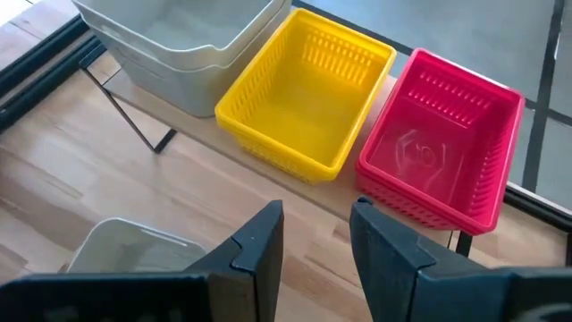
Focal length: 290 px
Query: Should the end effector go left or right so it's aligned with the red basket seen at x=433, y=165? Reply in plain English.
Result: To grasp the red basket seen at x=433, y=165, the jaws have to slide right.
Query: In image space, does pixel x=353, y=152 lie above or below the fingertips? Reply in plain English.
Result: Pixel x=353, y=152 appears above the fingertips in the photo.
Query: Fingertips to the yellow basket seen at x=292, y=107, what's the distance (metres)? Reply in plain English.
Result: The gap from the gripper tips to the yellow basket seen at x=292, y=107 is around 0.226 m.
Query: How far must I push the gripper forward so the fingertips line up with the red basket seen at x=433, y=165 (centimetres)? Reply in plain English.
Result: Moving straight along its axis, the tool tip reaches the level of the red basket seen at x=433, y=165 after 18.7 cm.
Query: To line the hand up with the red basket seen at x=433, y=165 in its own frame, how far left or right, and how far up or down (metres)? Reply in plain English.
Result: The alignment correction needed for the red basket seen at x=433, y=165 in the tool frame is 0.139 m right and 0.054 m down.
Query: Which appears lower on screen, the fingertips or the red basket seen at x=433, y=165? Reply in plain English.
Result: The fingertips are lower in the picture.
